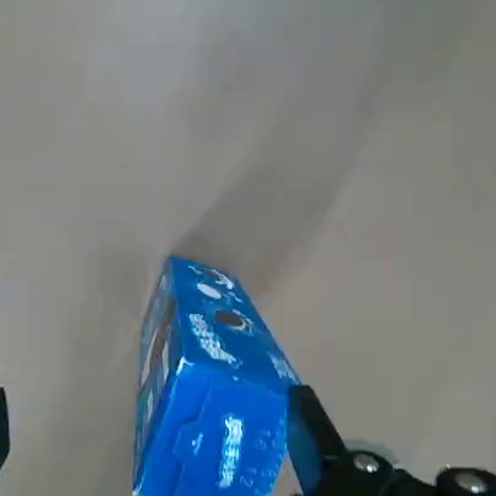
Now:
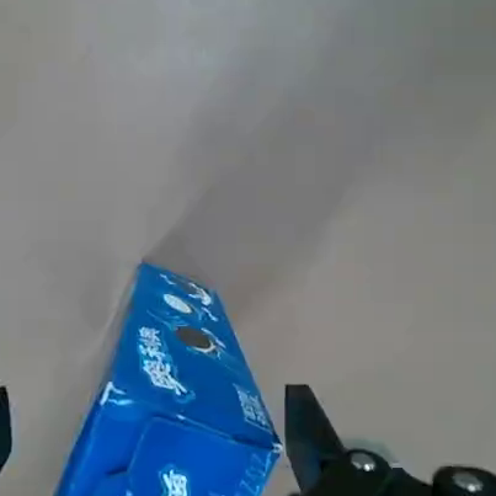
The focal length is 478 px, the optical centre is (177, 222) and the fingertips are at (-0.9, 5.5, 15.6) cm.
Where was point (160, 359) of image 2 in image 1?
[211, 338]
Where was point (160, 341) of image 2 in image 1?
[206, 324]
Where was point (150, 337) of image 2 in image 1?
[198, 321]
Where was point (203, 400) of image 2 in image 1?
[249, 365]
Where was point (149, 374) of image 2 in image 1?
[207, 350]
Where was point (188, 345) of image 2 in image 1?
[226, 324]
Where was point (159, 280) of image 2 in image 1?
[189, 271]
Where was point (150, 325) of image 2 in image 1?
[195, 311]
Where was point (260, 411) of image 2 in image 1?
[289, 370]
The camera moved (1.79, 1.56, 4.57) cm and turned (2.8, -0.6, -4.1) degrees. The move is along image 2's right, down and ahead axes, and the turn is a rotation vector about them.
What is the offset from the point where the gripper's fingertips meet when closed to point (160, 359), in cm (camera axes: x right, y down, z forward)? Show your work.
In image 1: (211, 338)
Lens distortion: small
Without the rotation = (211, 338) rotated by (-2.8, 0.6, 4.1) degrees = (207, 365)
Parallax in x = 207 − 160 = 47 px
Pixels from centre = 207 − 177 = 30 px
Depth = (focal length × move right − pixels from centre × move ahead) / parallax = (478 × 1.79 − 30 × 4.57) / 47 = (855.62 − 137.1) / 47 = 718.52 / 47 = 15.3 cm
Right of the camera = (x − centre x) × depth / focal length = (160 − 177) × 15.3 / 478 = -0.5 cm
Down from the camera = (y − centre y) × depth / focal length = (359 − 222) × 15.3 / 478 = 4.4 cm
From the fingertips = (right, down, depth) − fingertips = (-0.5, 4.4, 15.3) − (-0.9, 5.5, 15.6) = (0.4, -1.1, -0.3) cm
Between the fingers? maybe
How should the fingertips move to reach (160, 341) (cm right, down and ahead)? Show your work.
In image 1: (206, 324)
Lens distortion: small
Without the rotation = (206, 324) rotated by (-2.8, 0.6, 4.1) degrees = (203, 351)
Parallax in x = 203 − 160 = 43 px
Pixels from centre = 203 − 177 = 26 px
Depth = (focal length × move right − pixels from centre × move ahead) / parallax = (478 × 1.79 − 26 × 4.57) / 43 = (855.62 − 118.82) / 43 = 736.8 / 43 = 17.1 cm
Right of the camera = (x − centre x) × depth / focal length = (160 − 177) × 17.1 / 478 = -0.6 cm
Down from the camera = (y − centre y) × depth / focal length = (341 − 222) × 17.1 / 478 = 4.3 cm
From the fingertips = (right, down, depth) − fingertips = (-0.6, 4.3, 17.1) − (-0.9, 5.5, 15.6) = (0.3, -1.2, 1.5) cm
Between the fingers? no
